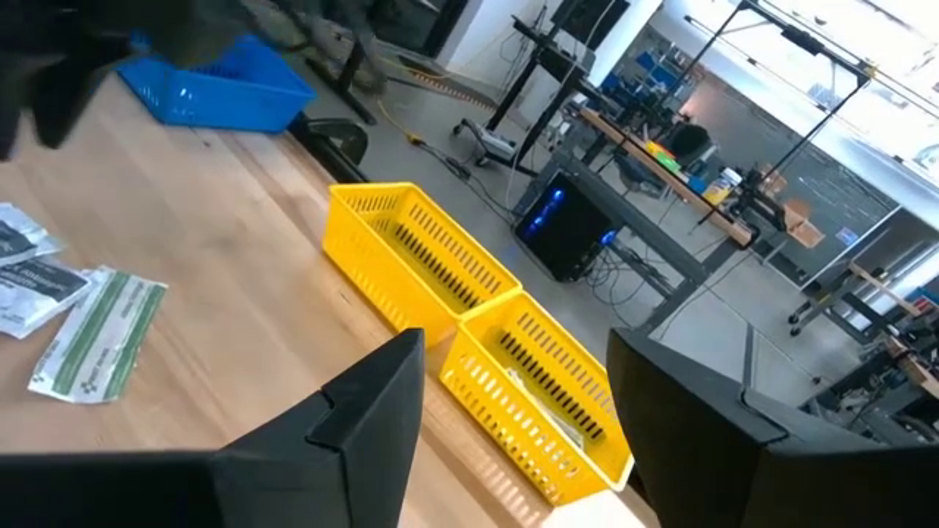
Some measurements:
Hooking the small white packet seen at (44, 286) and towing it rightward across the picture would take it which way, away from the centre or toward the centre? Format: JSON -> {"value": "toward the centre"}
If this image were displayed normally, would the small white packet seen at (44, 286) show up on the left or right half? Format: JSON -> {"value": "left"}
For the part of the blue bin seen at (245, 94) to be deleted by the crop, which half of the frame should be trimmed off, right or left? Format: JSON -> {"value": "left"}
